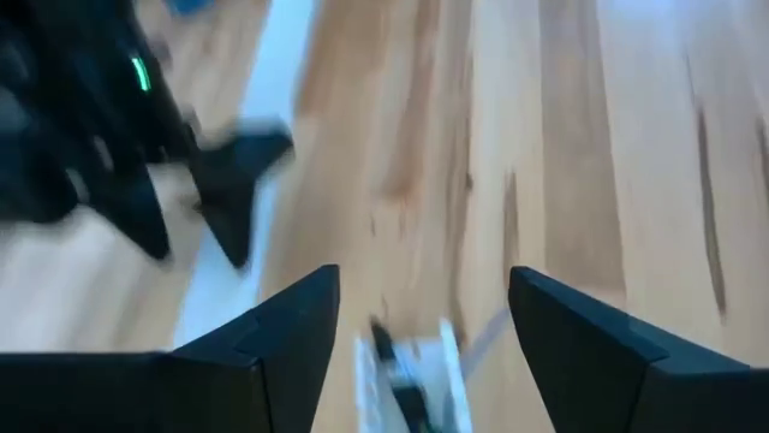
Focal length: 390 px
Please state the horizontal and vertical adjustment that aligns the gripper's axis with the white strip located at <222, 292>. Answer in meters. It's 0.132 meters to the left and 0.091 meters down in the gripper's frame.
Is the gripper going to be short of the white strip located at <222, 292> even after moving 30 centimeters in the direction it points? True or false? False.
